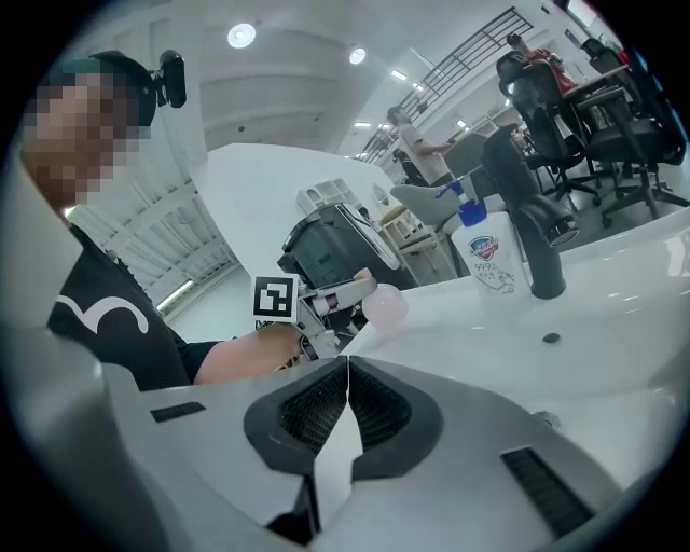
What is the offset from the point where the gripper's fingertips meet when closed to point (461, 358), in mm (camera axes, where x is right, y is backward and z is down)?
(149, -60, 49)

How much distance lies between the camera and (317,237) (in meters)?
1.189

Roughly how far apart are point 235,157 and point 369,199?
275.6 centimetres

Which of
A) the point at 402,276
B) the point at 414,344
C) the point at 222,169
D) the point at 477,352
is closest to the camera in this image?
the point at 477,352

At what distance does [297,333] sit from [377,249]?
122.4cm

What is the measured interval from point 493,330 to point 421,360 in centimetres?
10.7

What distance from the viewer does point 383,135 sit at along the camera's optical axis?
4862 millimetres

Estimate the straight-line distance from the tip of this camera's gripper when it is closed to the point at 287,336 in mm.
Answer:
155

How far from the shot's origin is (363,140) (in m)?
5.472

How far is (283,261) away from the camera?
1.513 m

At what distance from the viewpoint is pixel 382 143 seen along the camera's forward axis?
510.4cm

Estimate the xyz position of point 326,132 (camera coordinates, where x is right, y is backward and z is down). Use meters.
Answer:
(-0.887, -5.203, -5.801)

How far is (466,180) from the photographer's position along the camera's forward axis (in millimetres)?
502

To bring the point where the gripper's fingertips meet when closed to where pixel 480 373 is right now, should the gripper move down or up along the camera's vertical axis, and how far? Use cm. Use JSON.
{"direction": "down", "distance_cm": 5.4}

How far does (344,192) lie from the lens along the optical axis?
2.839 meters

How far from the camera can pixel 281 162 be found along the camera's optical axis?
8.445ft

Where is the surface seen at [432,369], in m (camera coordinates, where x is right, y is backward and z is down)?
(0.111, -0.183, 0.122)

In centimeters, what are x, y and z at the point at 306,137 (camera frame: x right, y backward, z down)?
(-158.9, -498.9, -533.6)

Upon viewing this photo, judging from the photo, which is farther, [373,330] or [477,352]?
[373,330]

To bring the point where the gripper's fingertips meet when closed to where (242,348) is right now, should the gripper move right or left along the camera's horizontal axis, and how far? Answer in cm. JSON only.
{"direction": "left", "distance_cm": 16.2}

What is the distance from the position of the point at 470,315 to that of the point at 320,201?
273.7cm

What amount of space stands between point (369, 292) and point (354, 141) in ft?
25.791

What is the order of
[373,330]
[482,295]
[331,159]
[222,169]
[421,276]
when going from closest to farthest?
[482,295], [373,330], [421,276], [222,169], [331,159]

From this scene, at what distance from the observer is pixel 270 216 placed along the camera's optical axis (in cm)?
222.0

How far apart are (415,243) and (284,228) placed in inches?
76.33

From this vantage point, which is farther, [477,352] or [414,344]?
[414,344]

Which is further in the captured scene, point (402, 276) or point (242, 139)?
point (242, 139)
